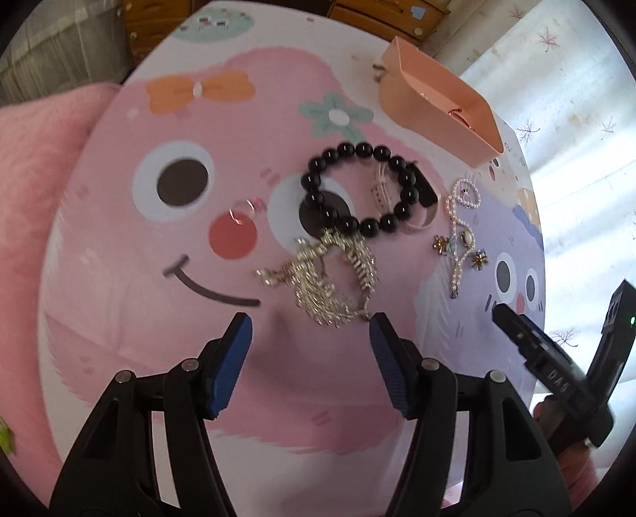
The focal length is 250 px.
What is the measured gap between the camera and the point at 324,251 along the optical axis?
178 millimetres

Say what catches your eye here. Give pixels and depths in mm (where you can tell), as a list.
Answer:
- pearl necklace (461, 223)
- black bead bracelet (360, 191)
- small ring (243, 211)
- pink fluffy cushion (36, 179)
- pink tray (437, 107): 193 mm

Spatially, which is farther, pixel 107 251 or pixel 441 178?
pixel 441 178

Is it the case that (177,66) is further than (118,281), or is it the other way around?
(177,66)

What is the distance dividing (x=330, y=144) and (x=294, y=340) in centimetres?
16.3

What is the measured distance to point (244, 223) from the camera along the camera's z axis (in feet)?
0.552

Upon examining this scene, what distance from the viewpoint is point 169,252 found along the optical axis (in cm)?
14.9

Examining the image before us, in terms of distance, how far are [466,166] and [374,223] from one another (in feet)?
0.655

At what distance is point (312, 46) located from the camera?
23.2 cm

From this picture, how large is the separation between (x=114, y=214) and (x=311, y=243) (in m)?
0.156

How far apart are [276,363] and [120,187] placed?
180 millimetres

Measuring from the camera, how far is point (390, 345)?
8.7cm

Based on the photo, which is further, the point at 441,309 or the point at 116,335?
the point at 441,309

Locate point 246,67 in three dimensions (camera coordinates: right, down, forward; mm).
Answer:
(-69, -192, 198)

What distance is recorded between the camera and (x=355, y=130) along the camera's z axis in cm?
21.4

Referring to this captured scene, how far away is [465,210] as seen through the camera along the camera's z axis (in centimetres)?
23.8

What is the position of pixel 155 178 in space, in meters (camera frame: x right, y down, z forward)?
(-0.121, -0.055, 0.155)

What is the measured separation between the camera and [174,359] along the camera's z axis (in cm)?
13.6
